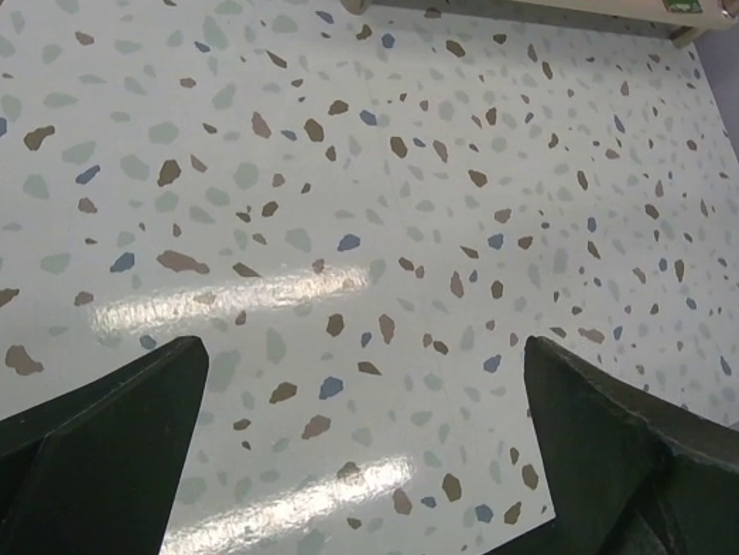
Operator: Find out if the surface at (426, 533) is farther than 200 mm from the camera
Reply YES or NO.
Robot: YES.
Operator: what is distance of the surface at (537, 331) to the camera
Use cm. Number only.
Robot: 45.3
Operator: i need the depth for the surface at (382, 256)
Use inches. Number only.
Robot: 16.0
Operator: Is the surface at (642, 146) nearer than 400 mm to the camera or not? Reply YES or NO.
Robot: NO.
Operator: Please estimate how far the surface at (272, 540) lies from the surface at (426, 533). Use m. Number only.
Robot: 0.105
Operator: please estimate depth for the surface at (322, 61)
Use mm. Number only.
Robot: 425
